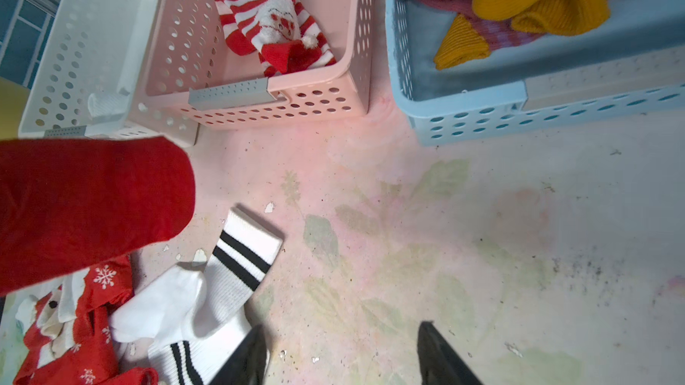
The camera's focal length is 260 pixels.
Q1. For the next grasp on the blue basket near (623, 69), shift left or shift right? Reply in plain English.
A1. To reach the blue basket, the hand has to go right.

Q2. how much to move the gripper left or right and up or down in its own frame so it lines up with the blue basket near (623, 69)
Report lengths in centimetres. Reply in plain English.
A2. In gripper coordinates, pointing the fingers straight at the blue basket near (623, 69) calls for a shift of 13.3 cm right and 8.0 cm up.

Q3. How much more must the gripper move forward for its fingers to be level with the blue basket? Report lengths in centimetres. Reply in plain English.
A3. Moving straight along its axis, the tool tip reaches the level of the blue basket after 6.8 cm.

